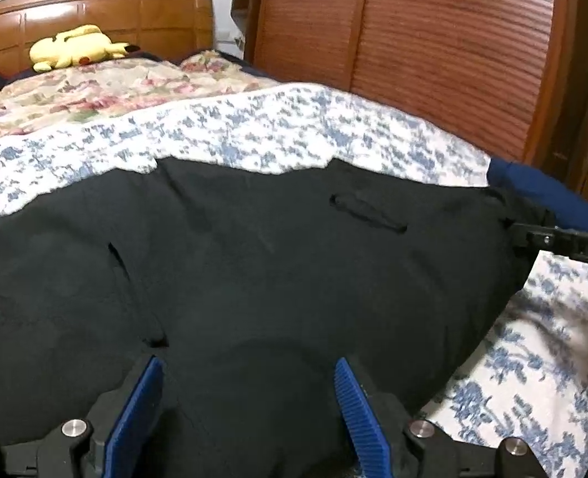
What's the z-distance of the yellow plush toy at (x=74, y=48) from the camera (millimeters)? 1141 millimeters.
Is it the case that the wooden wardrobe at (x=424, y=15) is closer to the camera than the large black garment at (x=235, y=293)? No.
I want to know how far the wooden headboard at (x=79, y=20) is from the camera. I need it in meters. 1.220 meters.
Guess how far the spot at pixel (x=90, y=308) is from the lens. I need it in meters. 0.160 meters.
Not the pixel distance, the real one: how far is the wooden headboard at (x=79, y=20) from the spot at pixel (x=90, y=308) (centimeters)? 182.0 centimeters.
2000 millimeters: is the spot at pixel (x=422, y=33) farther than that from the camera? No.
